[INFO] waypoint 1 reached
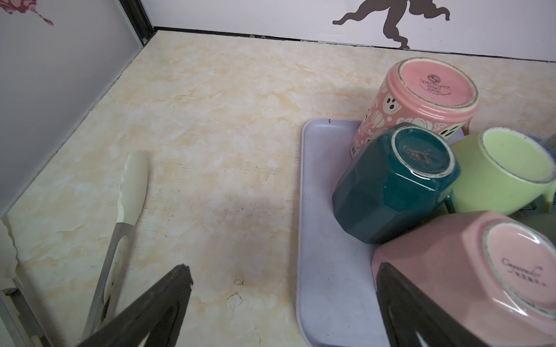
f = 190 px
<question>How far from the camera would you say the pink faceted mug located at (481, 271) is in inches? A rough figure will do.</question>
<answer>4</answer>
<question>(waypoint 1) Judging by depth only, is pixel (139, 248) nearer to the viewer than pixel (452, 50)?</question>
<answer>Yes</answer>
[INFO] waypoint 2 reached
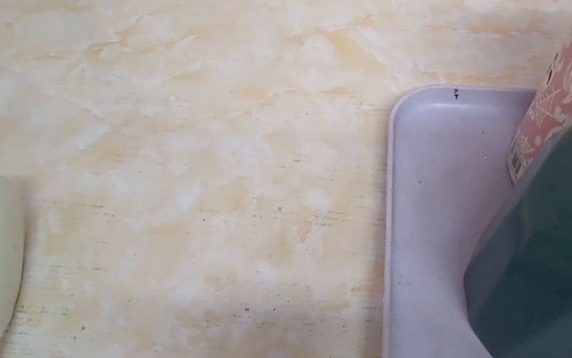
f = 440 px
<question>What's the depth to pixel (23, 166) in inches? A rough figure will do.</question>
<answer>11</answer>
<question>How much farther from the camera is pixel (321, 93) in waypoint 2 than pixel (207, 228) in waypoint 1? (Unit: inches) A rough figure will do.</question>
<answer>3</answer>
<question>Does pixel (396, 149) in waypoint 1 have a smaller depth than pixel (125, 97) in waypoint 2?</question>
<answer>Yes</answer>
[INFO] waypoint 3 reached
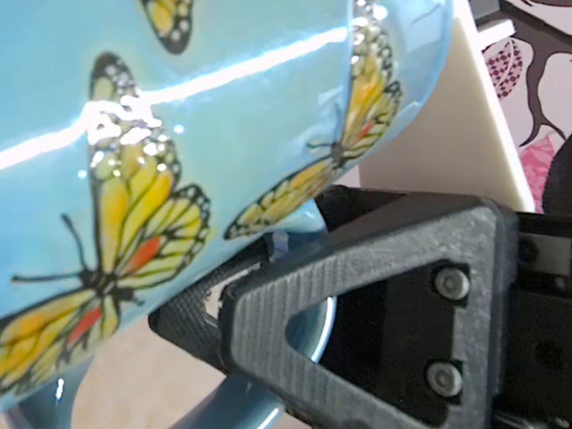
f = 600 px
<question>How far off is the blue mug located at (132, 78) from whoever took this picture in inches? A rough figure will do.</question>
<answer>3</answer>
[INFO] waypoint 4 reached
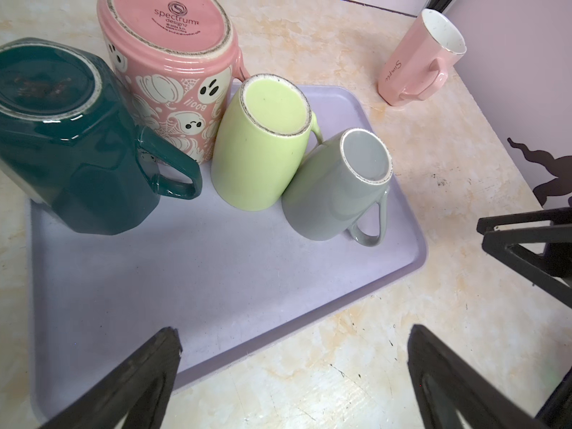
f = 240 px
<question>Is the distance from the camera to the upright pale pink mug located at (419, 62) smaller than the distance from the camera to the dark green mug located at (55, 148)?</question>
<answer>No</answer>
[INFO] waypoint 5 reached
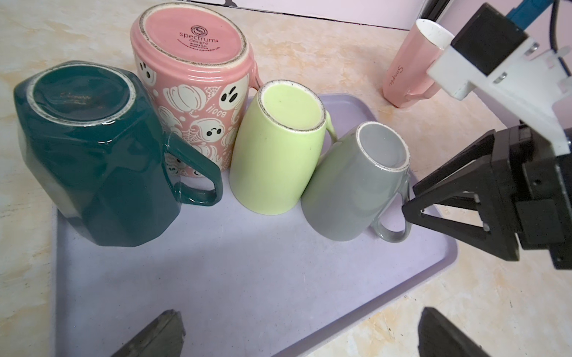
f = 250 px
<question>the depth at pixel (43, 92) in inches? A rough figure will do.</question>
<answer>5</answer>
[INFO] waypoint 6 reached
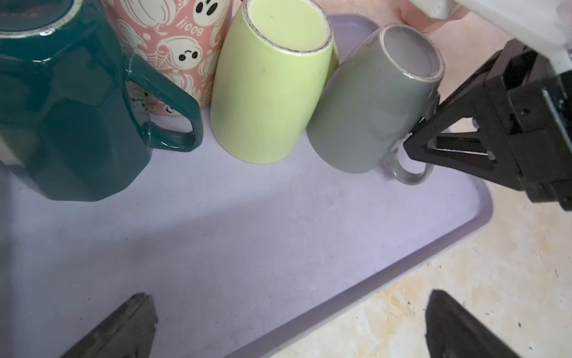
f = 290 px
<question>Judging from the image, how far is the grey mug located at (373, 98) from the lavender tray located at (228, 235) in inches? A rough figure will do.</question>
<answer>5</answer>
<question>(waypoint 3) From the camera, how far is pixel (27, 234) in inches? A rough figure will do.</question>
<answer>3</answer>
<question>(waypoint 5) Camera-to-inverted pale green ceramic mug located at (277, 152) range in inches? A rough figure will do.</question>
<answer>8</answer>
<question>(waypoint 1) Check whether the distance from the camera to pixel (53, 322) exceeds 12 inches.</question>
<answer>No</answer>
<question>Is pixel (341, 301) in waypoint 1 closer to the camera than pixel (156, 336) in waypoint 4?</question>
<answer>No</answer>
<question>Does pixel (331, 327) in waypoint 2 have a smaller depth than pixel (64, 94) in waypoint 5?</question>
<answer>No</answer>
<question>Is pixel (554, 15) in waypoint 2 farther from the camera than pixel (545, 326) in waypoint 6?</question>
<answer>Yes</answer>
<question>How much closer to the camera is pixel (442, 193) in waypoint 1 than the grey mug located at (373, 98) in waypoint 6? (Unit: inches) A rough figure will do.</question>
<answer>2</answer>
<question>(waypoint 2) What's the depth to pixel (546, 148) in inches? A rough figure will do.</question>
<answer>6</answer>
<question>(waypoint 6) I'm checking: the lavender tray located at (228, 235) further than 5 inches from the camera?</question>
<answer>Yes</answer>
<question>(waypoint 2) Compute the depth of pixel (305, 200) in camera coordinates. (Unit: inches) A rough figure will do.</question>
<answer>10</answer>
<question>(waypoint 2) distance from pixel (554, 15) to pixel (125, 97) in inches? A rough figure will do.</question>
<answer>13</answer>
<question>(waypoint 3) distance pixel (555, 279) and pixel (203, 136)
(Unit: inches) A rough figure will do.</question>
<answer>5</answer>
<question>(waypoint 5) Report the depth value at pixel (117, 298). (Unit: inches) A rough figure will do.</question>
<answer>7</answer>
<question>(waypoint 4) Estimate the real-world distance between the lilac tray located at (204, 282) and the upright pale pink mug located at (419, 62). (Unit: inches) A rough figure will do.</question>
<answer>15</answer>
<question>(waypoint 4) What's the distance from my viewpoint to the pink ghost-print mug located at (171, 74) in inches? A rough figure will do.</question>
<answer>6</answer>
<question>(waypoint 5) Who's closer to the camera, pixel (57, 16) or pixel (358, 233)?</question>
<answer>pixel (358, 233)</answer>
